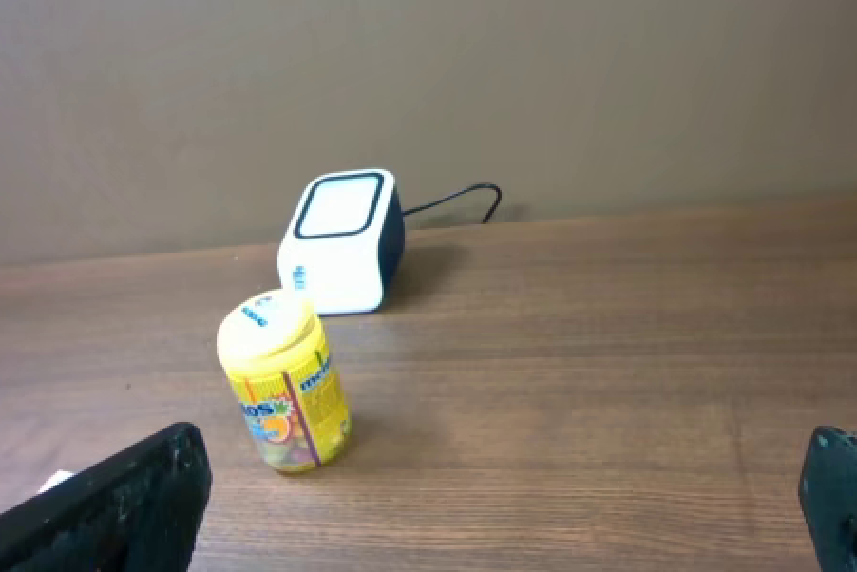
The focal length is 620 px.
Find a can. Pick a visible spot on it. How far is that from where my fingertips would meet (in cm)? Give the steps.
Where the fingertips would meet: pixel (503, 454), depth ≈ 9.5 cm
Can: pixel (272, 346), depth ≈ 32.6 cm
Forward = object depth − fingertip depth = 32.6 − 9.5 = 23.1 cm
Right of the fingertips ≈ -12.3 cm
Down from the fingertips ≈ 2.8 cm
Total distance = √(forward² + right² + down²) = √(23.1² + (-12.3)² + 2.8²) = 26.3 cm
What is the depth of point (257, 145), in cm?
66.1
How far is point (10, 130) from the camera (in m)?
0.690
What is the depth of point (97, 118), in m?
0.670
